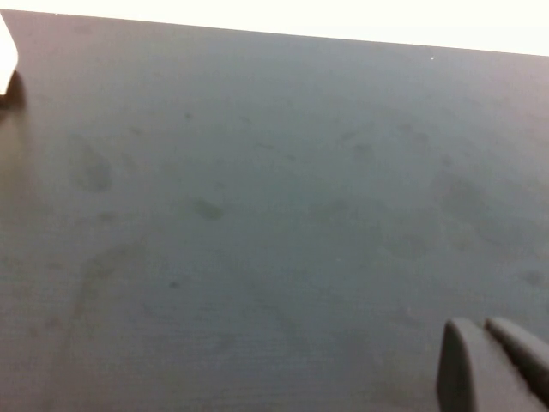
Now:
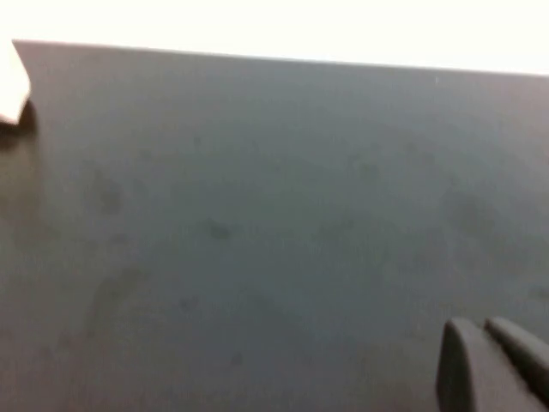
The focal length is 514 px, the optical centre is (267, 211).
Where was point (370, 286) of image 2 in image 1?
[363, 268]
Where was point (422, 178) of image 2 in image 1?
[418, 160]
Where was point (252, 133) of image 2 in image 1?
[246, 110]
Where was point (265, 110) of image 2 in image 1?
[260, 87]
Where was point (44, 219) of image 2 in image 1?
[30, 195]
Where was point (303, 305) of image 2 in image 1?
[294, 288]
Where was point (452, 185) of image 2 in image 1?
[449, 168]
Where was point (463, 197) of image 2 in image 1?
[459, 180]
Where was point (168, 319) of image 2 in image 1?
[157, 300]
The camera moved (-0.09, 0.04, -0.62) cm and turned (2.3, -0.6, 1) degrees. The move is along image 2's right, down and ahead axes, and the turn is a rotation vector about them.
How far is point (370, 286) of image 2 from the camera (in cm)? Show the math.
Match in image 1: (363, 268)
Lens distortion: small
With the camera's turn undone = (363, 268) rotated by (-2.3, 0.6, -1) degrees = (370, 287)
Parallax in y = 287 − 286 = 1 px, too small to triangulate
Estimated depth ≈ 28.6 cm
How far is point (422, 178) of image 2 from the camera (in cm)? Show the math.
Match in image 1: (418, 160)
Lens distortion: small
With the camera's turn undone = (418, 160) rotated by (-2.3, 0.6, -1) degrees = (423, 178)
Parallax in x = 423 − 422 = 1 px, too small to triangulate
Estimated depth ≈ 37.0 cm
